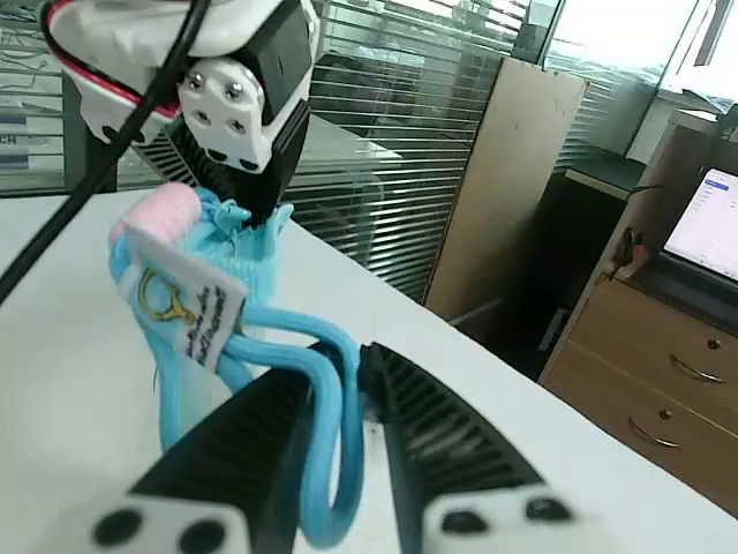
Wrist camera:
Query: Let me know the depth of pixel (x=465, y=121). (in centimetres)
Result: From where the picture was taken, pixel (x=465, y=121) is about 129.5 cm away.
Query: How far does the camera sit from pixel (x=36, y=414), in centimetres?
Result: The scene depth at pixel (x=36, y=414) is 33.0 cm.
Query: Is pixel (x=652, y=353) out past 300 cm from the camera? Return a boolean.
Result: false
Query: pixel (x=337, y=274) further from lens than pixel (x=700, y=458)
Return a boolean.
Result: false
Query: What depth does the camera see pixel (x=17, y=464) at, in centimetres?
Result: The camera is separated from pixel (x=17, y=464) by 29.8 cm.
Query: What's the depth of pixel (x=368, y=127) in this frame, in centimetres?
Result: Along the camera's viewing axis, pixel (x=368, y=127) is 110.9 cm out.
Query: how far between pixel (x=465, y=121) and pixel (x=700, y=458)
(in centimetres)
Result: The distance from pixel (x=465, y=121) to pixel (x=700, y=458) is 94.4 cm.
